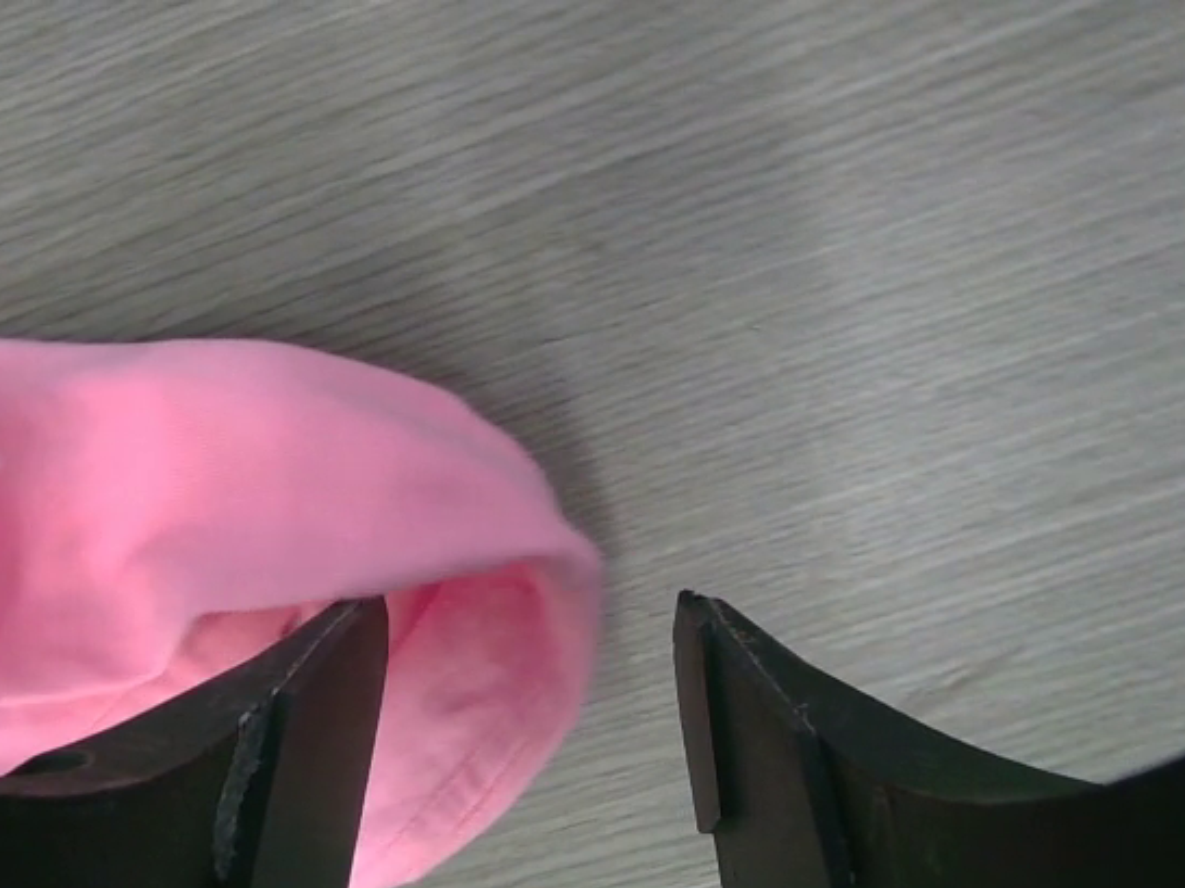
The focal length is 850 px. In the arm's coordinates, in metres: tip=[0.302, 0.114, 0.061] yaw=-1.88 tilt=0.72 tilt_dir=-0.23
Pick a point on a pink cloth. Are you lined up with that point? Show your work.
Pink cloth: pixel (94, 522)
Where the gripper would land, going straight down: (540, 593)
Error right in the picture ≈ -0.086 m
Error up in the picture ≈ 0.015 m
Picture right, in the arm's axes = (cos(yaw), sin(yaw)) = (cos(-1.88), sin(-1.88)) = (-0.304, -0.953)
Picture up, in the arm's axes = (-sin(yaw), cos(yaw)) = (0.953, -0.304)
Move = error right × picture right + error up × picture up = -0.086 × (-0.304, -0.953) + 0.015 × (0.953, -0.304) = (0.040, 0.077) m
Target = tip + move = (0.302, 0.114) + (0.040, 0.077) = (0.342, 0.191) m
Distance to move = √(0.040² + 0.077²) = 0.087 m
Lined up (within 0.02 m)? 0.087 ≥ 0.02, so no
